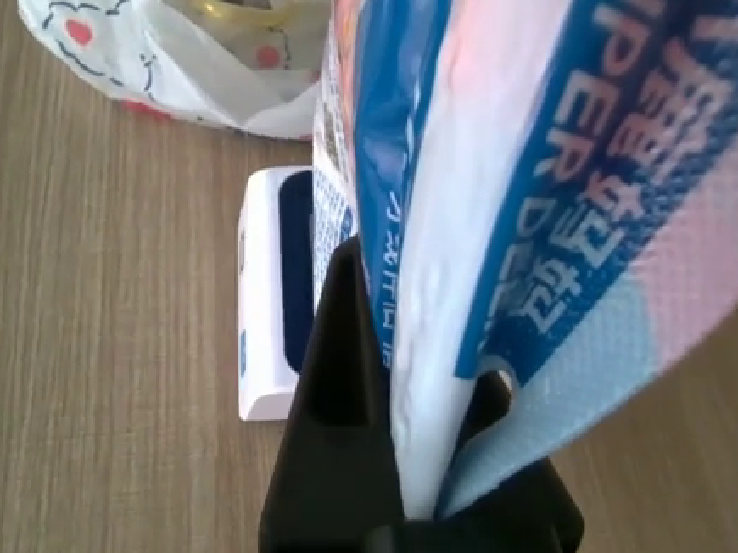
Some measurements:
> how far away is the spot at pixel <136, 484> from the camera in this shot
It's roughly 21.6 cm from the lens.
> How far is the spot at pixel <43, 392> from the spot at pixel <530, 535>?
Roughly 21.9 cm.
> Does the spot at pixel <725, 335> appear closer to the camera than the spot at pixel <43, 392> in this picture? True or false?
False
> which one closer to camera, the spot at pixel <44, 53> or the spot at pixel <486, 536>?
That would be the spot at pixel <486, 536>.
> How much distance separates the camera from the spot at pixel <530, 535>?
Approximately 6.8 cm.
